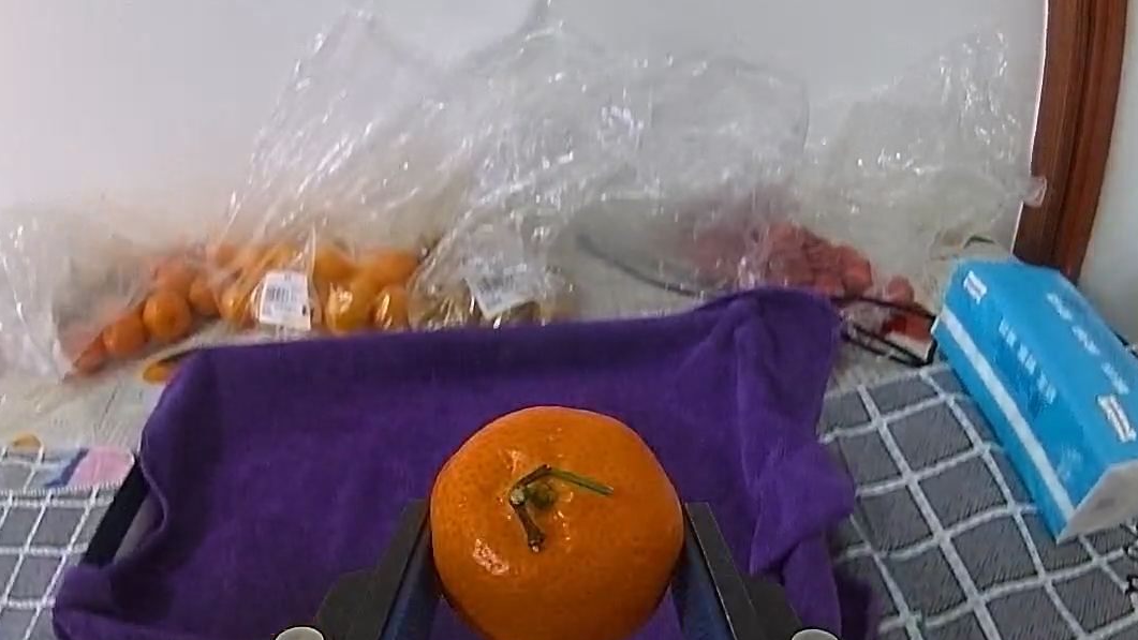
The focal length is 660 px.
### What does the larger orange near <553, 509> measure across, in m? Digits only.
0.040

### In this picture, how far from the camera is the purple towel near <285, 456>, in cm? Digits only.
33.9

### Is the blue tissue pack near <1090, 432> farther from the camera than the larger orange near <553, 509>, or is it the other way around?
blue tissue pack

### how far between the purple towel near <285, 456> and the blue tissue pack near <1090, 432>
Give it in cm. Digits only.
39.9

